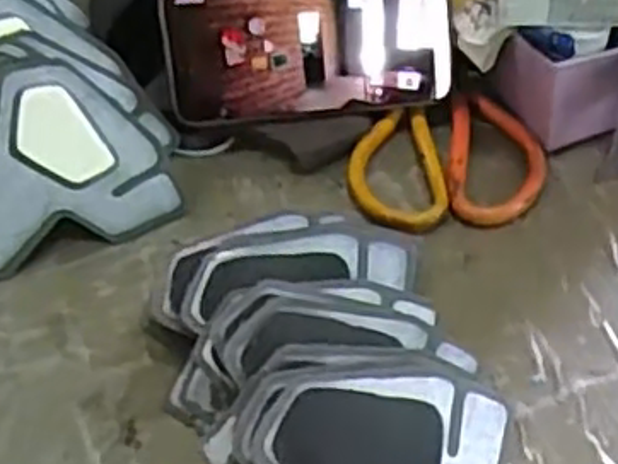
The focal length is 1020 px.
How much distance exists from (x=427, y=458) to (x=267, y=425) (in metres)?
0.07

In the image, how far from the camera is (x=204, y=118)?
1.893 ft

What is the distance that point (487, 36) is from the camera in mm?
538

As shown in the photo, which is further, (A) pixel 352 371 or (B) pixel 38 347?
(B) pixel 38 347

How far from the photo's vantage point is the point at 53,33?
57.3 cm

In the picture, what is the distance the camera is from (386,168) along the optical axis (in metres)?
0.56

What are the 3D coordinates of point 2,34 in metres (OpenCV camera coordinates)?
(-0.164, -0.106, 0.569)

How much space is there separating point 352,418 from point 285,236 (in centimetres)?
11.7

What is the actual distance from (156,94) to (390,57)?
0.14m

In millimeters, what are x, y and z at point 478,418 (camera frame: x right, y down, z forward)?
(72, 80, 426)

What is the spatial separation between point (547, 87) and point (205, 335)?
0.22 metres

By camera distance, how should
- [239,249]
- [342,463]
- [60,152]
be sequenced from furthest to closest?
[60,152] → [239,249] → [342,463]

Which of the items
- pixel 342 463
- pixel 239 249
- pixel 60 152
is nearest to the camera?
pixel 342 463

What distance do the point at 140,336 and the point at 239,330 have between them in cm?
8.3

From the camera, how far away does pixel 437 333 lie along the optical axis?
45.8cm

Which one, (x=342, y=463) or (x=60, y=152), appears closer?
(x=342, y=463)

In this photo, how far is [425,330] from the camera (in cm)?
45.4

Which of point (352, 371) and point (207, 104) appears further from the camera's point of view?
point (207, 104)

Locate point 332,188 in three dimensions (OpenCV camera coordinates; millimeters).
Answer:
(13, -24, 561)

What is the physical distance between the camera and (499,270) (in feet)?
1.66

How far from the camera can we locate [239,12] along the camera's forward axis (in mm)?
560

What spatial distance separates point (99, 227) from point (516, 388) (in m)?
0.24

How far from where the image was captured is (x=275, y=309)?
44.2 centimetres
